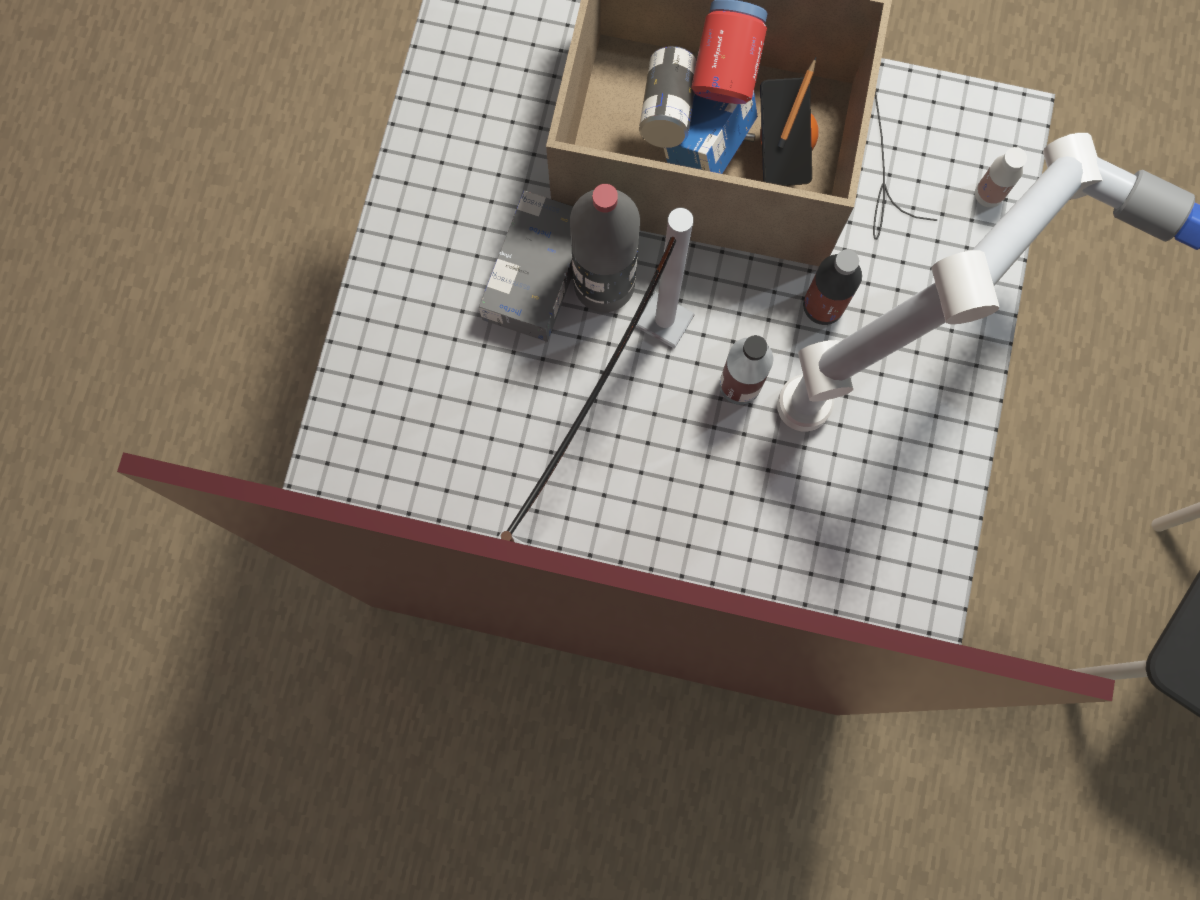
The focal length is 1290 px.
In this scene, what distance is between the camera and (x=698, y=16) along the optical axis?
1826 millimetres

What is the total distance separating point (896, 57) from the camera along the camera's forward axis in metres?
2.91

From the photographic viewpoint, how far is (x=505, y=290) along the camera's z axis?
5.861 feet

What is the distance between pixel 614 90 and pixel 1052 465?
4.435 feet

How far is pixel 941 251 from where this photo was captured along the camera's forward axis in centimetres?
186.1

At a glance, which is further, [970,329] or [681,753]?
[681,753]

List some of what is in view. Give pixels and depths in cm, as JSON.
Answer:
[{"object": "can", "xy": [668, 97], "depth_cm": 169.1}, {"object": "box", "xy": [531, 268], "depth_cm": 179.3}]

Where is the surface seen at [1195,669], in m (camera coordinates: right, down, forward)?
(1.000, 0.369, 2.174)

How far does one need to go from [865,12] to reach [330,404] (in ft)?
2.96

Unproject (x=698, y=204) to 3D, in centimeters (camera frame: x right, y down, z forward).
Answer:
(13.2, -32.9, 173.5)

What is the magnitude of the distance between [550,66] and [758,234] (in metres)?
0.42

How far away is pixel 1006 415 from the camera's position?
273.9 cm

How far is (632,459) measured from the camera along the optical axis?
1.80 metres

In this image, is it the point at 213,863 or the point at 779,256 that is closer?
the point at 779,256

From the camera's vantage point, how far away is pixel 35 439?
2.73m

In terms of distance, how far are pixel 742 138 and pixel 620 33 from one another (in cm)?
27.3

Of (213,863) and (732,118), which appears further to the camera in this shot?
(213,863)

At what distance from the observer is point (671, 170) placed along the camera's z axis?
5.418ft
